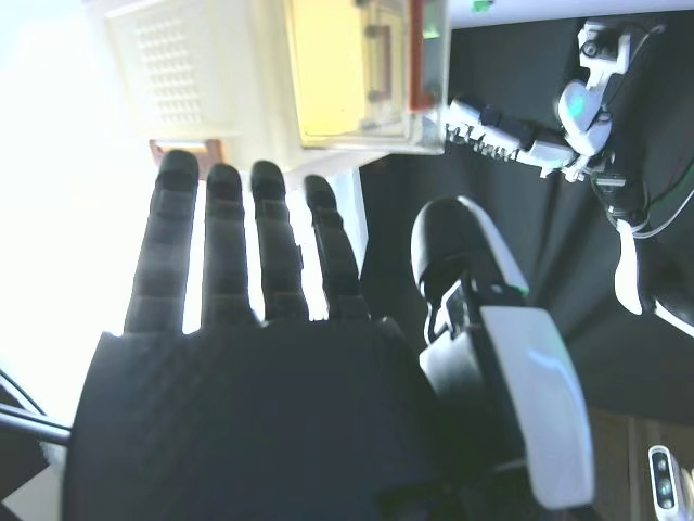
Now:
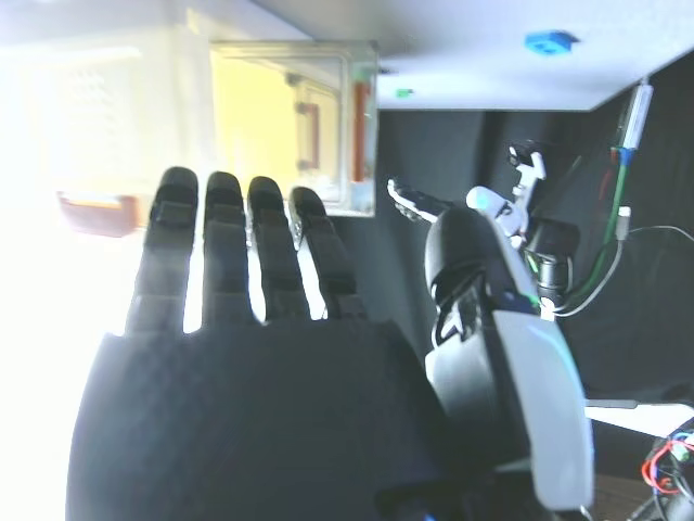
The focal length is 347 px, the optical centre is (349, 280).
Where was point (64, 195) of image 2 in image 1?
[156, 143]
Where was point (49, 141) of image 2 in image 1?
[136, 91]
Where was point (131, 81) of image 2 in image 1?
[206, 19]
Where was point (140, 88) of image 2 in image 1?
[215, 24]
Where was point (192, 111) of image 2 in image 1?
[266, 43]
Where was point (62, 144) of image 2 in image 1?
[148, 92]
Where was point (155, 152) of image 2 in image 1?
[234, 91]
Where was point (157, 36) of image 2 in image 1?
out of view
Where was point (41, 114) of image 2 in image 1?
[126, 64]
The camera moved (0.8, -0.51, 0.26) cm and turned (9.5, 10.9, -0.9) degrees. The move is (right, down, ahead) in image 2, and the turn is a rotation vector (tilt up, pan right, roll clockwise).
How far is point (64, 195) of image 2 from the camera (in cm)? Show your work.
Same point in image 1: (156, 143)
Lens distortion: too large to triangulate
Depth by eye ≈ 20.5 cm
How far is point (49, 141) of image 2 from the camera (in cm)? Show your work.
Same point in image 1: (136, 91)
Lens distortion: too large to triangulate
Depth by eye ≈ 19.7 cm
